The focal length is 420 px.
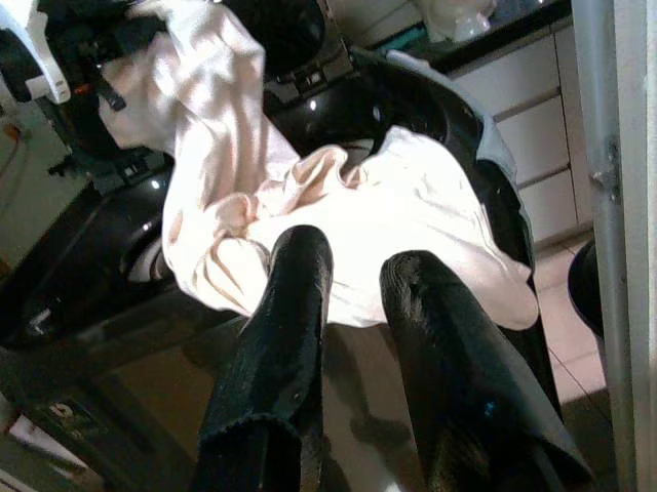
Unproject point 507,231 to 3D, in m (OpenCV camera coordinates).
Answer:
(0.156, -0.008, 0.366)

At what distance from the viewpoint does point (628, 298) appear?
324 mm

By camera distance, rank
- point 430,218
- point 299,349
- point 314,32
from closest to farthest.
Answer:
point 299,349 < point 430,218 < point 314,32

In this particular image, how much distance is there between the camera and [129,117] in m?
0.394

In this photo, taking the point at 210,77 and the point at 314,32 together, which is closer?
the point at 210,77

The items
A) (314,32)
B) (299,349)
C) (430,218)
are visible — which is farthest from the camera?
(314,32)

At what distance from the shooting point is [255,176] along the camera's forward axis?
43.6 centimetres

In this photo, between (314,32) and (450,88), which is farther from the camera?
(314,32)

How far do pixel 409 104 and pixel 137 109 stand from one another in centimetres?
26.9

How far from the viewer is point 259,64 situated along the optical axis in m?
0.406

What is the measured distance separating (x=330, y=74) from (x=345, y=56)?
3.4 centimetres

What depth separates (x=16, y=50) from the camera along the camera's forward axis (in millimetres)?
282

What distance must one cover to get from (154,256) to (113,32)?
1.196 ft

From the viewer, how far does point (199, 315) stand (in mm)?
375

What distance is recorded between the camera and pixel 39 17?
11.04 inches

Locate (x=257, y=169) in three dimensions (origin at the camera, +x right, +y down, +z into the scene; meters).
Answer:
(-0.077, -0.074, 0.437)

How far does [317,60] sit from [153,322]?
448mm

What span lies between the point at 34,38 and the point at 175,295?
0.212 meters

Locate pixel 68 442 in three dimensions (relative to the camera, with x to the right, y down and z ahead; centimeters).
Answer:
(-30.3, 23.3, 47.7)

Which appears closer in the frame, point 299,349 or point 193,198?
point 299,349

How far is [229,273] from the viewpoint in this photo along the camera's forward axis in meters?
0.354

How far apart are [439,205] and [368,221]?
0.060m

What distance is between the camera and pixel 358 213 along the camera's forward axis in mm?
349
